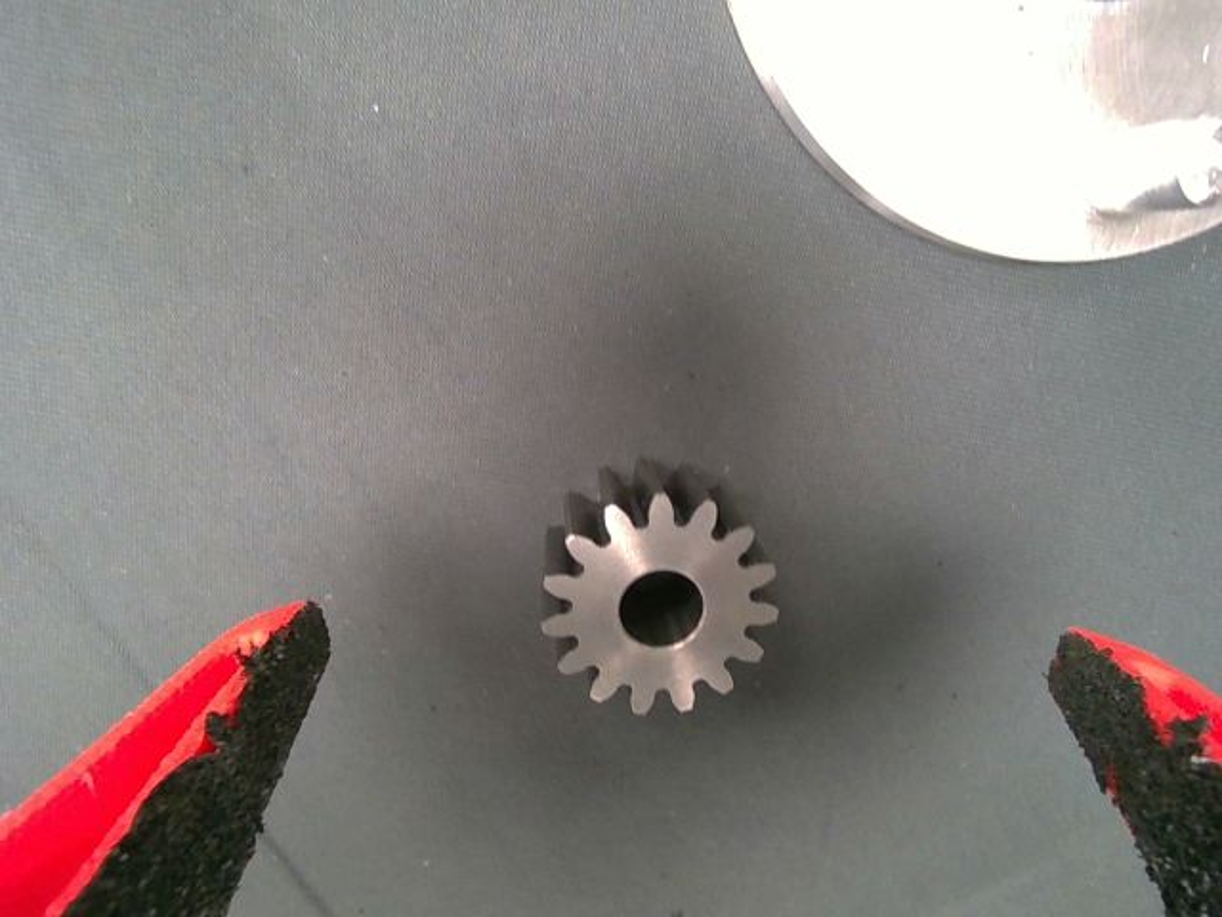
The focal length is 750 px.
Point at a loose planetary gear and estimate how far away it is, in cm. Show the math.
Location: (657, 608)
Endpoints: (630, 693), (698, 478)
Span in the image = sqrt((698 - 630)^2 + (693 - 478)^2) = 225 px
Physical span ≈ 4.2 cm
Distance = focal length * physical span / span in the image = 750 * 4.2 / 225 = 14.0 cm
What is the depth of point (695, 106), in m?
0.125
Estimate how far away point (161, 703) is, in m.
0.072
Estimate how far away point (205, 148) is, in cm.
12.0
